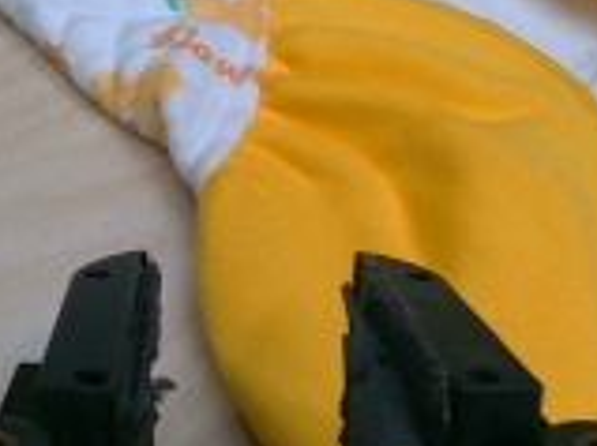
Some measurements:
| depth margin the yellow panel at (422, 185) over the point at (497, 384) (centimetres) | 8.4 |
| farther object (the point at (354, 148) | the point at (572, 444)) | point at (354, 148) |
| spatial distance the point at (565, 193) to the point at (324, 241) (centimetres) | 5.2 |
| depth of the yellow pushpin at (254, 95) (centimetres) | Not in this picture |
